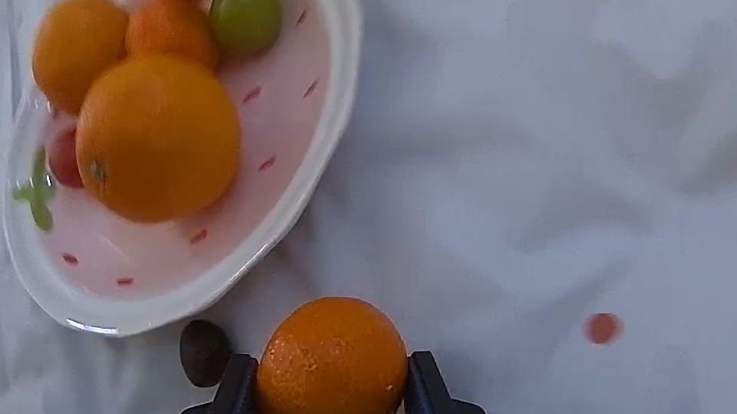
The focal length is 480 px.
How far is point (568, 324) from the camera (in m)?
0.12
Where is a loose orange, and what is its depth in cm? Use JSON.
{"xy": [329, 389], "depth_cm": 10.3}
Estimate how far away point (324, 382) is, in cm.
10.3
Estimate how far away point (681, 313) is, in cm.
11.0
